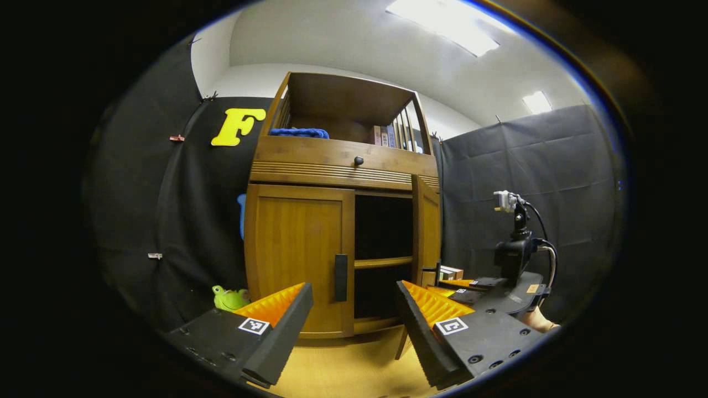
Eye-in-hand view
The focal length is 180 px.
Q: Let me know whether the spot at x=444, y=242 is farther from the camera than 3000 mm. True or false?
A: false
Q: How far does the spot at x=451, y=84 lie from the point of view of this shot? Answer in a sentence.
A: The photo places the spot at x=451, y=84 at a depth of 1631 mm.
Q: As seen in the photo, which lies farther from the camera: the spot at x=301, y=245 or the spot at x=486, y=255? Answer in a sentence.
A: Comparing how far the spot at x=301, y=245 and the spot at x=486, y=255 are from the camera, the farther is the spot at x=486, y=255.
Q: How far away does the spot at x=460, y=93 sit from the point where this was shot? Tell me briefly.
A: The spot at x=460, y=93 sits 1750 mm from the camera.
